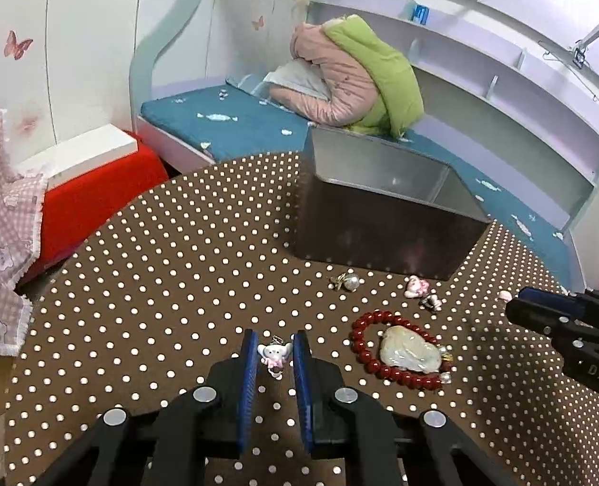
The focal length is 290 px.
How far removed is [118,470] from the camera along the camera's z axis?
42 millimetres

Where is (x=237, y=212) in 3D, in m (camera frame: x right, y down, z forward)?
(-0.051, -0.026, 0.237)

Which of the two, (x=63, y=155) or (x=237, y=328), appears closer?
(x=237, y=328)

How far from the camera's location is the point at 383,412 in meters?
0.067

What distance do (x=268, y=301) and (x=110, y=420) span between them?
0.426ft

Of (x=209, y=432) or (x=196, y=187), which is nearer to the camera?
(x=209, y=432)

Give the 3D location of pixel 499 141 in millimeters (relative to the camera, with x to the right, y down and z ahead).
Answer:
(1072, -556, 1222)

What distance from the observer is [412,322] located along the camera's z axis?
7.59 inches

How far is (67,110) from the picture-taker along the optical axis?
2.708ft

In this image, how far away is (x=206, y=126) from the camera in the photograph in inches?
39.53

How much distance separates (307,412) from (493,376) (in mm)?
185

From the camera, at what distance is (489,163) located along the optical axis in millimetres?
1318

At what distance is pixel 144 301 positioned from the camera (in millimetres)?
158

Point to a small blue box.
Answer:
[419, 12]

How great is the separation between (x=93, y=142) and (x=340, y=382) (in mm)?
1221

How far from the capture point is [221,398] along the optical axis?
0.241ft

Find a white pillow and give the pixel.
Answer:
[298, 83]

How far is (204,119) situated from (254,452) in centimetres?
115.9

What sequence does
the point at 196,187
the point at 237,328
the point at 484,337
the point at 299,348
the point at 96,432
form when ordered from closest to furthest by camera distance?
the point at 96,432
the point at 299,348
the point at 237,328
the point at 484,337
the point at 196,187
